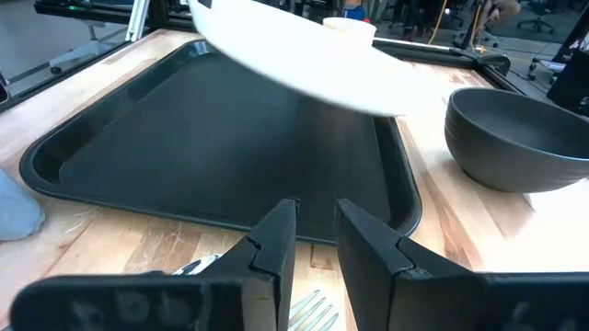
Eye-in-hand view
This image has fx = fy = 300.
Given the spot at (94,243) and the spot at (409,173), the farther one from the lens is the spot at (409,173).
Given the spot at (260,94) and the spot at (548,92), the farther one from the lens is the spot at (548,92).
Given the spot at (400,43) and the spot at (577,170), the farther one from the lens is the spot at (400,43).
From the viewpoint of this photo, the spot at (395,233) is 0.077m away.
